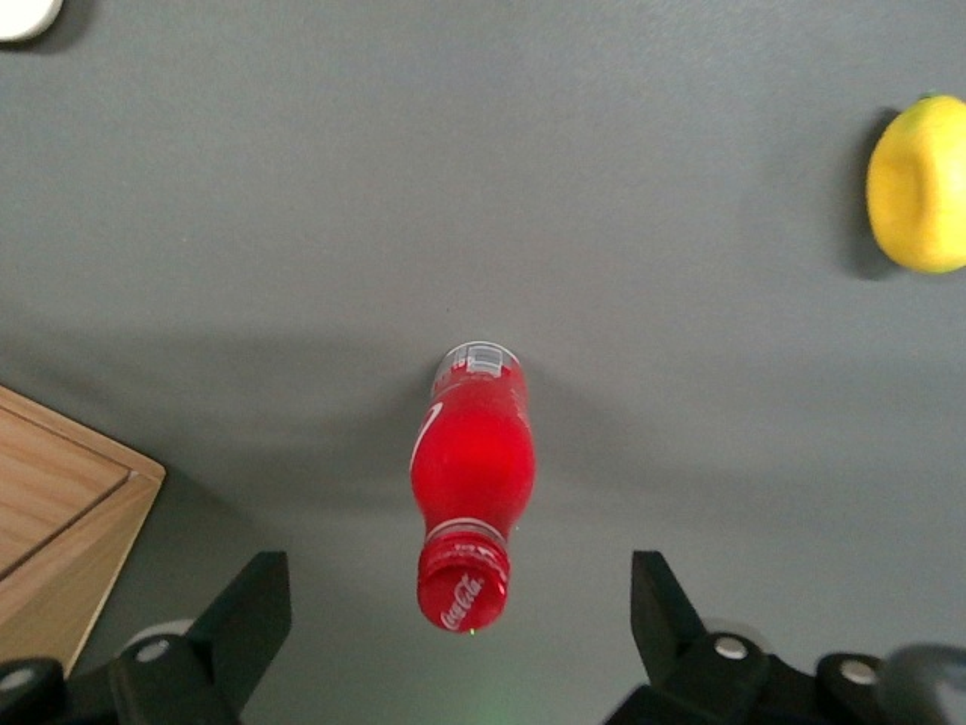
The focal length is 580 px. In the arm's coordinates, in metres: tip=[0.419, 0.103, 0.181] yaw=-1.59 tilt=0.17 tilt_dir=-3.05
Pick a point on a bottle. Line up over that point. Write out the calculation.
Bottle: pixel (471, 468)
Spot straight below the gripper: (456, 519)
Offset right in the image: about 0.004 m
Offset up in the image: about -0.001 m
Image right, in the arm's axes = (cos(yaw), sin(yaw)) = (cos(-1.59), sin(-1.59)) = (-0.019, -1.000)
Image up, in the arm's axes = (-sin(yaw), cos(yaw)) = (1.000, -0.019)
Move = offset right * image right + offset up * image up = 0.004 * (-0.019, -1.000) + (-0.001) * (1.000, -0.019) = (-0.001, -0.004) m
Target = tip + move = (0.419, 0.103) + (-0.001, -0.004) = (0.418, 0.099) m
Length of the move = sqrt((-0.001)^2 + (-0.004)^2) = 0.004 m
Lined up to begin with (within 0.02 m)? 0.004 < 0.02, so yes
